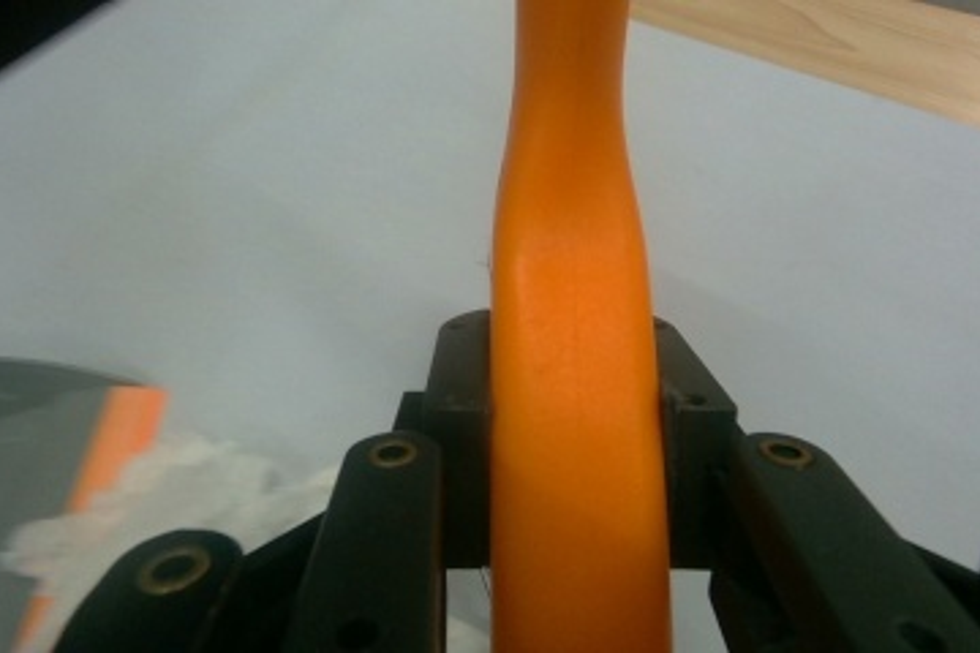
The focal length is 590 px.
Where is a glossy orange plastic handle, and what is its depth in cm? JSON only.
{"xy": [578, 564], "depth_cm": 7.2}
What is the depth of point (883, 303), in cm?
18.6
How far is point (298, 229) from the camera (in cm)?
23.6
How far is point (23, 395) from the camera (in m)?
0.21
